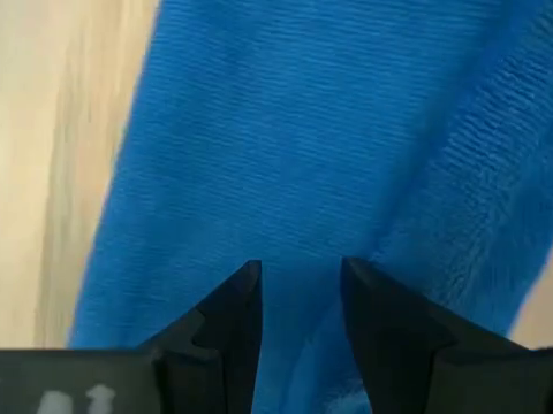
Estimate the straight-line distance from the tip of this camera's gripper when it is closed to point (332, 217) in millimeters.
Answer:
22

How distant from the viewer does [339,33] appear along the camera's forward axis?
114mm

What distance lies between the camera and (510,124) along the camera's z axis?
0.10m

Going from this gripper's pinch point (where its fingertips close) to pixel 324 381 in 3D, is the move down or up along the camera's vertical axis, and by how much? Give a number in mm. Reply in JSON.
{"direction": "down", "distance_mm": 36}

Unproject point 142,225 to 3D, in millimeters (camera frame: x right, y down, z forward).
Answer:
(-47, 7, 129)

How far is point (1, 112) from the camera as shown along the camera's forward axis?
0.479 ft

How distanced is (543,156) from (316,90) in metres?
0.07

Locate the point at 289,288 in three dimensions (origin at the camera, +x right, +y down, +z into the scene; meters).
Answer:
(0.004, 0.026, 0.121)

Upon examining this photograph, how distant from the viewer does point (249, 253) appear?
123 millimetres

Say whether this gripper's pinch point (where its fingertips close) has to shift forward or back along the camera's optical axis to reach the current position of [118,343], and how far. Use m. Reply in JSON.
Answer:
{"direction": "forward", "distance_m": 0.025}

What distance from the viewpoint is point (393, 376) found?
0.07 metres

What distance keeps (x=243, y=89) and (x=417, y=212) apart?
66 mm

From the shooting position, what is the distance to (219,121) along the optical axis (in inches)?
4.83

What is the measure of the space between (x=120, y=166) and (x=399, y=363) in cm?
10.8

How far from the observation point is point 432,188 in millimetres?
110

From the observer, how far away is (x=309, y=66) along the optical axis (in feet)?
0.38

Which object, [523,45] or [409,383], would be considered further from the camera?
[523,45]

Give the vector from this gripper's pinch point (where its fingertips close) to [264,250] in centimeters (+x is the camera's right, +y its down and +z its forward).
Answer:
(-1.1, -0.6, 1.3)

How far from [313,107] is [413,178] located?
37 mm

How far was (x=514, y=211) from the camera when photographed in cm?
10.5

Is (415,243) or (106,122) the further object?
(106,122)

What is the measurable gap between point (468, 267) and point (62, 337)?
0.492 ft

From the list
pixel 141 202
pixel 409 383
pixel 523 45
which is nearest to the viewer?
pixel 409 383

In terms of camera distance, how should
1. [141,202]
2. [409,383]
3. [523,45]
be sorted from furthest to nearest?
[141,202] → [523,45] → [409,383]

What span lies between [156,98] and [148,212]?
3.9cm

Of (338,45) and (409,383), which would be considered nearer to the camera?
(409,383)

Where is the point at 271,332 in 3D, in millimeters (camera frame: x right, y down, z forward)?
(-2, 41, 122)
